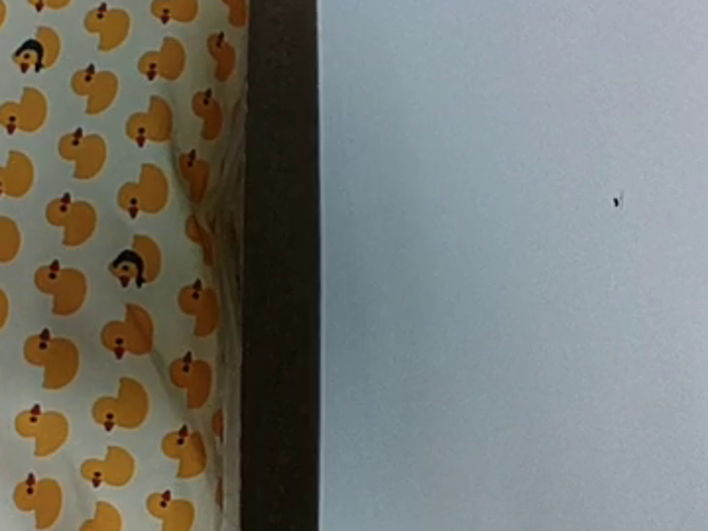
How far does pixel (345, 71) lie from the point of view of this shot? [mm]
It's 379 millimeters away.
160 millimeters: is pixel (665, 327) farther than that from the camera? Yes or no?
yes
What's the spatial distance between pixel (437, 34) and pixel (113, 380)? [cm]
Roughly 29.6 centimeters.
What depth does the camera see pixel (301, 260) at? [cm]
Roughly 7.6 centimeters from the viewpoint.
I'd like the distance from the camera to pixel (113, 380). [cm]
It's roughly 18.7 centimeters from the lens.
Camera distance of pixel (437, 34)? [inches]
I'd estimate 15.5 inches.
